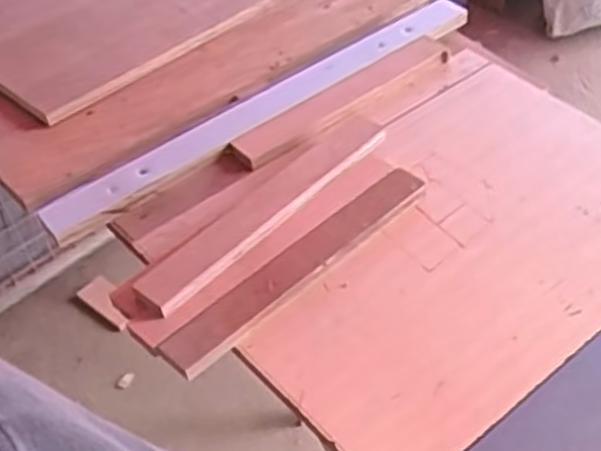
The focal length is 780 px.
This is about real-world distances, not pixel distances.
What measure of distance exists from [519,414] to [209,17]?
718 mm

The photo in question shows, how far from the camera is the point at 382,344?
0.77 metres

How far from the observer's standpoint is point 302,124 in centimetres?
97.2

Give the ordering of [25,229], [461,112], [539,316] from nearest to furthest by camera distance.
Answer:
[539,316] < [461,112] < [25,229]

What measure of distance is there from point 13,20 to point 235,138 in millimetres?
397

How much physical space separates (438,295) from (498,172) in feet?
0.62

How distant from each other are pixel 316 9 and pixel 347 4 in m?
0.05

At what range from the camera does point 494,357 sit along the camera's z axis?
2.446 ft

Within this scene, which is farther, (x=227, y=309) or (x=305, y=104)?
(x=305, y=104)

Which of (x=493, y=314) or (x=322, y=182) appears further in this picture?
(x=322, y=182)

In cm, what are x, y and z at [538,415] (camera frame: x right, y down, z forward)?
(22.0, 17.4, 69.5)

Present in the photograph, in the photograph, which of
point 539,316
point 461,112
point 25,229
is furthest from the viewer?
point 25,229

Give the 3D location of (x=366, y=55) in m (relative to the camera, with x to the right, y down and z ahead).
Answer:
(0.088, -0.221, 1.051)

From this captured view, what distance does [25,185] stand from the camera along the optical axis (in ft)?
3.16

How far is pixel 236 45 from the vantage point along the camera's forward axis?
1.11 metres

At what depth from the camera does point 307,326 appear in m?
0.79

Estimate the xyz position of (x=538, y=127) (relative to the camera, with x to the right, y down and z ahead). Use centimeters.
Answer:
(29.4, -12.1, 96.1)

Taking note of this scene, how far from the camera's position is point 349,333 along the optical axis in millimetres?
780

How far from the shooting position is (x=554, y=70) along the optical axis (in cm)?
218.9

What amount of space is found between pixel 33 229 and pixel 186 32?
0.65m

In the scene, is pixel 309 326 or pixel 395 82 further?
pixel 395 82

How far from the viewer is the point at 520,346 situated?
2.466 ft

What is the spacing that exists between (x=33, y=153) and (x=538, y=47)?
1.65 meters
